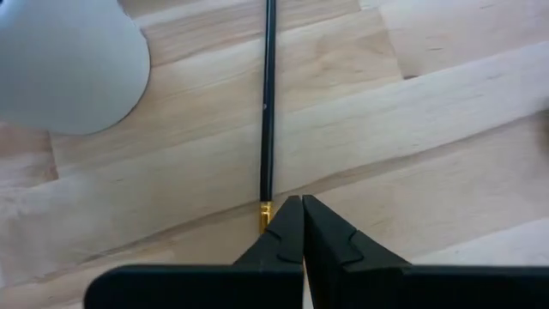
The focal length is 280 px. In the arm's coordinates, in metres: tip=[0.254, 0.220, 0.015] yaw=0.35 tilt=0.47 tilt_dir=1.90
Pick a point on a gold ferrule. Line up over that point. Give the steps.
Gold ferrule: pixel (266, 205)
Spot straight below the gripper: (295, 202)
Gap right in the picture ≈ -0.016 m
Gap up in the picture ≈ -0.002 m
Picture right, in the arm's axes = (cos(yaw), sin(yaw)) = (cos(0.35), sin(0.35)) = (0.939, 0.343)
Picture up, in the arm's axes = (-sin(yaw), cos(yaw)) = (-0.343, 0.939)
Move = gap right × picture right + gap up × picture up = -0.016 × (0.939, 0.343) + (-0.002) × (-0.343, 0.939) = (-0.014, -0.007) m
New position = tip + move = (0.254, 0.220) + (-0.014, -0.007) = (0.240, 0.213) m
Length of the move = √((-0.014)² + (-0.007)²) = 0.016 m
Lined up to begin with (within 0.02 m)? 0.016 < 0.02, so yes
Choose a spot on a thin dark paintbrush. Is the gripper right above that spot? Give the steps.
Thin dark paintbrush: pixel (268, 128)
Spot straight below the gripper: (295, 202)
Gap right in the picture ≈ -0.014 m
Gap up in the picture ≈ 0.039 m
Picture right, in the arm's axes = (cos(yaw), sin(yaw)) = (cos(0.35), sin(0.35)) = (0.939, 0.343)
Picture up, in the arm's axes = (-sin(yaw), cos(yaw)) = (-0.343, 0.939)
Move = gap right × picture right + gap up × picture up = -0.014 × (0.939, 0.343) + 0.039 × (-0.343, 0.939) = (-0.027, 0.032) m
New position = tip + move = (0.254, 0.220) + (-0.027, 0.032) = (0.227, 0.252) m
Length of the move = √((-0.027)² + 0.032²) = 0.042 m
Lined up (within 0.02 m)? 0.042 ≥ 0.02, so no
